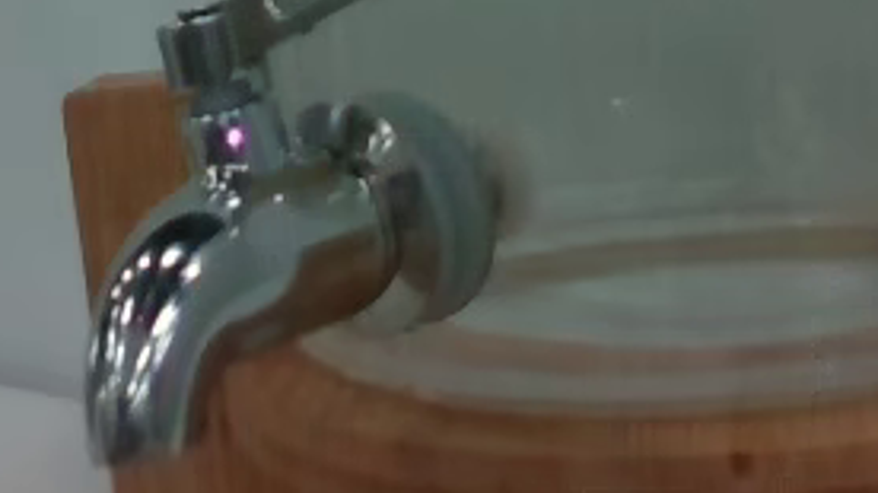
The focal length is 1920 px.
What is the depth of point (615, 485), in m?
0.25
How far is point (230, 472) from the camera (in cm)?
32.9
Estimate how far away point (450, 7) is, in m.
0.26
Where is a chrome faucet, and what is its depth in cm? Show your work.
Position in the image: (249, 268)
Edges: (182, 12), (335, 323)
Span in the image = √((335 - 182)² + (323 - 12)²) = 347 px
Real span ≈ 4.5 cm
Depth = focal length × real span / span in the image = 1920 × 4.5 / 347 = 24.9 cm
